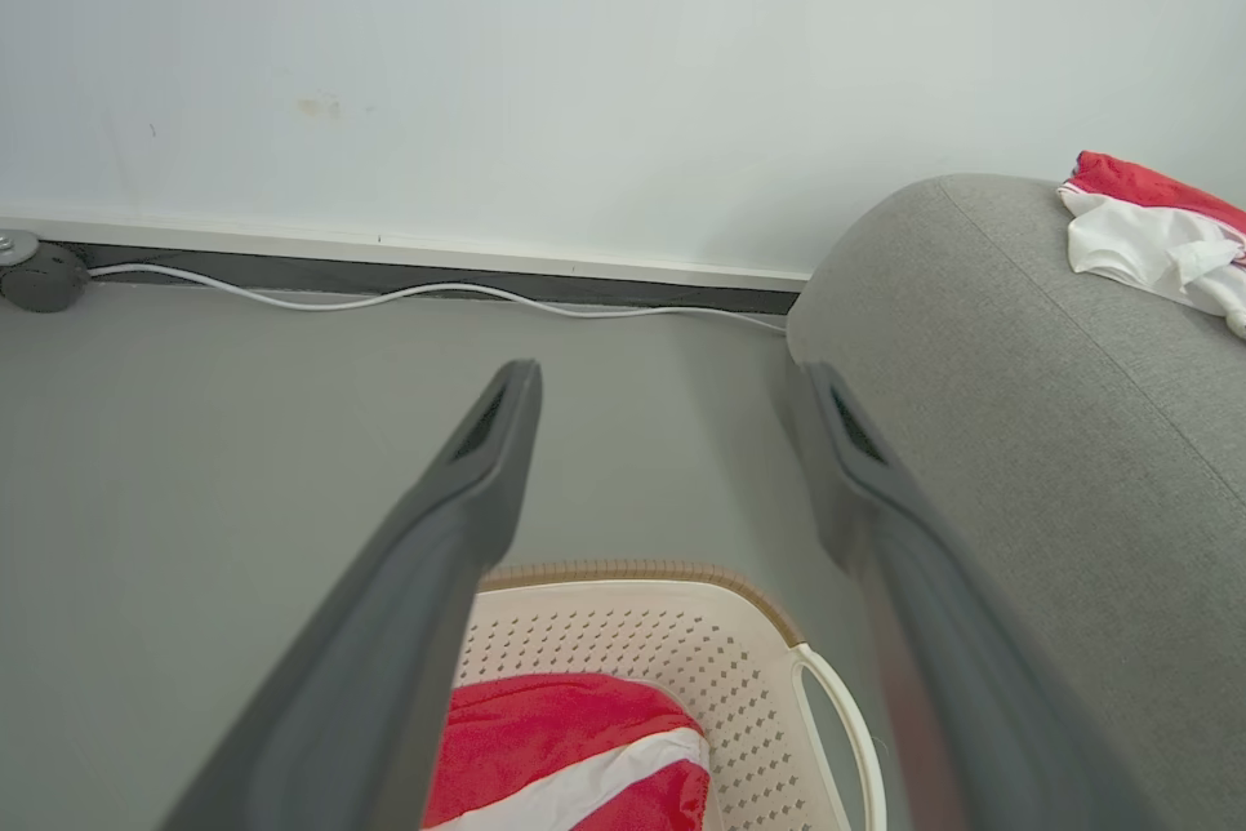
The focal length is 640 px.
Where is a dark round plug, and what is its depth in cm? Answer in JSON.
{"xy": [44, 280], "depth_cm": 45.9}
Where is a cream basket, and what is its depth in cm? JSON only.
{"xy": [658, 625], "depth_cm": 38.2}
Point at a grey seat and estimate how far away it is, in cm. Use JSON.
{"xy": [1111, 521], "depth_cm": 34.6}
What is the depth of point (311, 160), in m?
0.503
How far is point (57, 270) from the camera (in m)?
0.463
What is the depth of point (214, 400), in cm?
47.3
